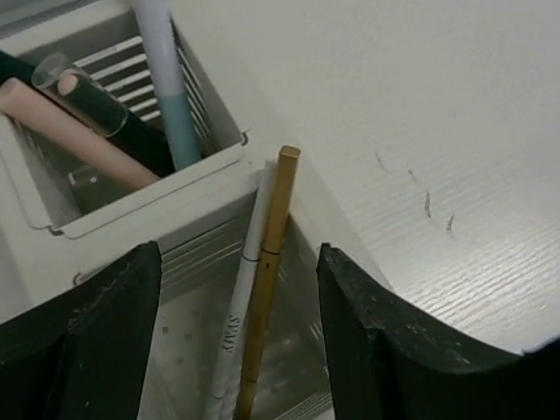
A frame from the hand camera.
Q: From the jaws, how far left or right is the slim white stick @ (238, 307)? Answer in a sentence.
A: Lining my fingers up with the slim white stick @ (238, 307) takes a sideways move of 0.1 inches left.
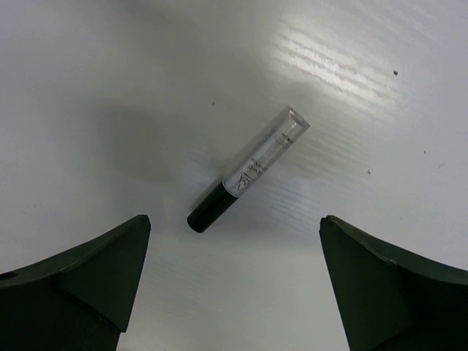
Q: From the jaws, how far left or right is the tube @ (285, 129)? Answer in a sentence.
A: Lining my fingers up with the tube takes a sideways move of 1.1 inches right.
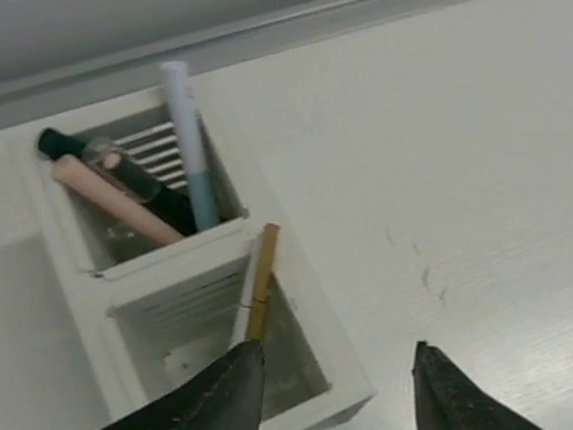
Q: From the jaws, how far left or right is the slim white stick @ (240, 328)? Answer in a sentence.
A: Lining my fingers up with the slim white stick @ (240, 328) takes a sideways move of 2.2 inches left.
